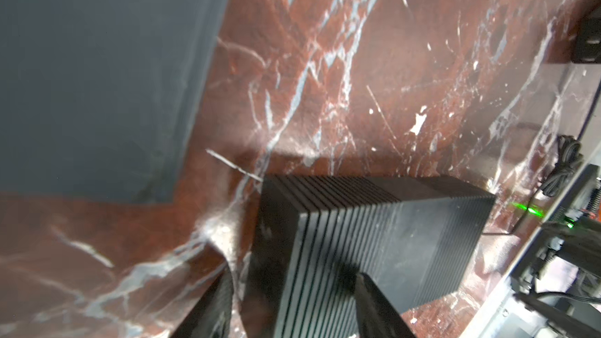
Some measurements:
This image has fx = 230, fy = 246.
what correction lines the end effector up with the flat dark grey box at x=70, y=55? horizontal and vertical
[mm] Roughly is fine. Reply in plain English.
Approximately 36 mm to the left and 84 mm up.
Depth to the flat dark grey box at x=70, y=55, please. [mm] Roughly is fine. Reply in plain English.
Close to 38 mm.
